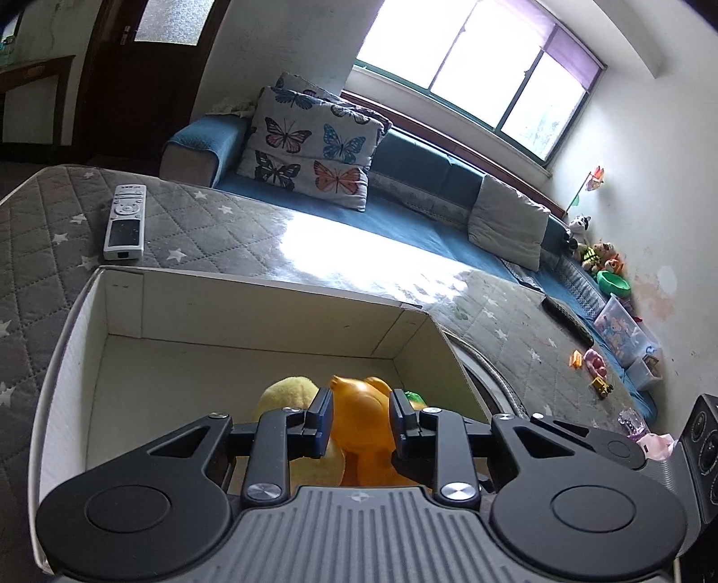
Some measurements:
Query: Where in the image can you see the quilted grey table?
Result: (189, 220)
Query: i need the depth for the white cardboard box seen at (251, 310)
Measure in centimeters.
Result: Around 22.5 centimetres.
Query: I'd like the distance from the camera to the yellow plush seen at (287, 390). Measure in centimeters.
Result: It's about 18.0 centimetres away.
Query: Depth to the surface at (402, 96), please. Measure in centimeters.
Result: Somewhere near 192.1 centimetres.
